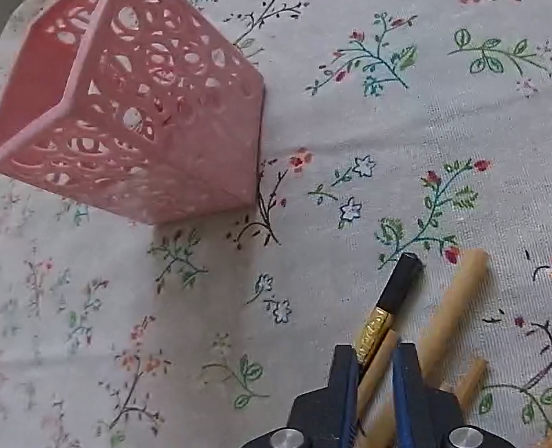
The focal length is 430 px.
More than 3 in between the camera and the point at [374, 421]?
Yes.

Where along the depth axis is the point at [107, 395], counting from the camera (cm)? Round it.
20

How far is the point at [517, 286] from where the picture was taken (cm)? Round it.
12

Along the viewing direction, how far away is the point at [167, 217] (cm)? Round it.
20

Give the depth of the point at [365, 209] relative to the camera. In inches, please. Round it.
6

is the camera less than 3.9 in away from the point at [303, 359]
No.

